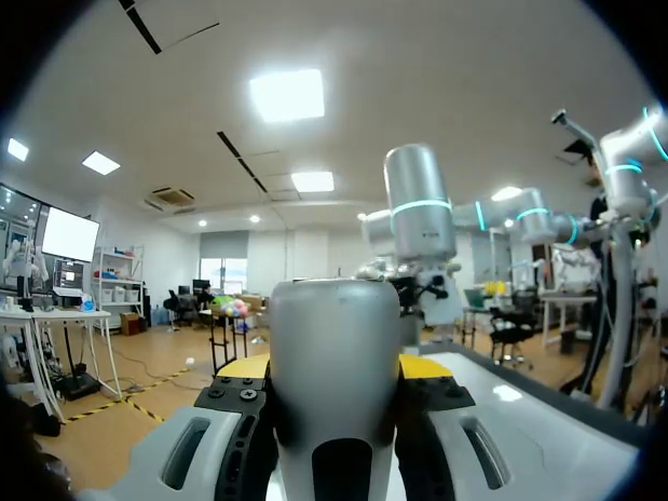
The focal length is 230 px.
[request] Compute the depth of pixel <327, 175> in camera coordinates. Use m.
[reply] about 3.247 meters
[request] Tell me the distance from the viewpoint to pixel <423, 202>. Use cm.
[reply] about 30.0 centimeters
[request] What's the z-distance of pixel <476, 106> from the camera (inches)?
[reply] about 63.2 inches
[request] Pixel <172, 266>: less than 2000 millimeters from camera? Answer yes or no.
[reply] no
